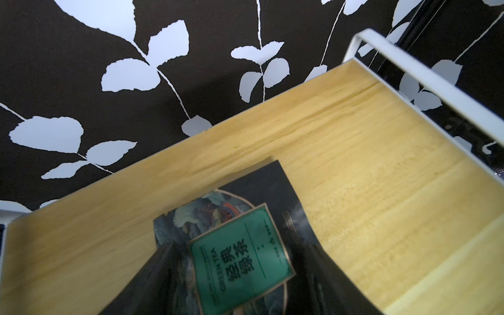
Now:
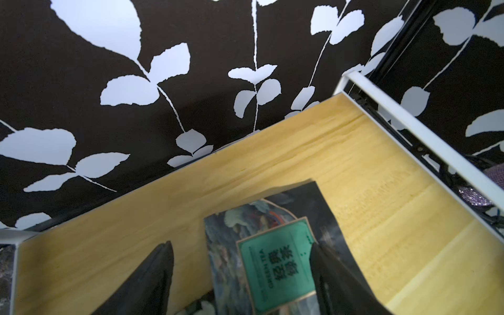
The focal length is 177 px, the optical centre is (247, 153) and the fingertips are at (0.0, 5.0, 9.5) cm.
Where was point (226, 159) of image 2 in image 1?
[219, 136]
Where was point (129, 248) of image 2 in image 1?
[111, 230]
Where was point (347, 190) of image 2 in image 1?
[355, 168]
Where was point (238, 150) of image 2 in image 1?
[232, 126]
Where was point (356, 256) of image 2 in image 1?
[362, 243]
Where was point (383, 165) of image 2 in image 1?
[402, 139]
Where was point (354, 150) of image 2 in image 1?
[365, 122]
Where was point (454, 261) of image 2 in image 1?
[491, 249]
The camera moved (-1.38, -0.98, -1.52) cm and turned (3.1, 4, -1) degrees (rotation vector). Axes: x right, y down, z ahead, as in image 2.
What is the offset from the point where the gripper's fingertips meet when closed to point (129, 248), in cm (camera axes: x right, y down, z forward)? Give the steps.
Same point in image 1: (111, 230)
Lens distortion: small
Corrected for the turn = (111, 230) rotated by (-3.1, -4, 1) degrees = (85, 244)
Shift in x = 85 − 129 = -44 px
Pixels from centre = 85 − 247 = -162 px
Depth = (focal length × move right − pixels from centre × move ahead) / shift = (177 × (-1.38) − (-162) × (-1.52)) / (-44) = (-244.26 − 246.24) / (-44) = -490.5 / (-44) = 11.1 cm
Right of the camera ≈ -7.4 cm
Down from the camera ≈ 5.7 cm
From the fingertips = (right, down, depth) − fingertips = (-7.4, 5.7, 11.1) − (0.0, 5.0, 9.5) = (-7.4, 0.7, 1.6) cm
If I closed now, would that point be between the fingertips? no
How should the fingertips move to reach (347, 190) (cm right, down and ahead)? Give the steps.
Same point in image 1: (355, 168)
Lens distortion: small, but non-square pixels can throw off triangulation
Depth by eye ≈ 13.5 cm
Right of the camera = (x − centre x) × depth / focal length = (347 − 247) × 13.5 / 177 = 7.6 cm
Down from the camera = (y − centre y) × depth / focal length = (190 − 153) × 13.5 / 177 = 2.8 cm
From the fingertips = (right, down, depth) − fingertips = (7.6, 2.8, 13.5) − (0.0, 5.0, 9.5) = (7.6, -2.2, 4.0) cm
If I closed now, would that point be between the fingertips? no
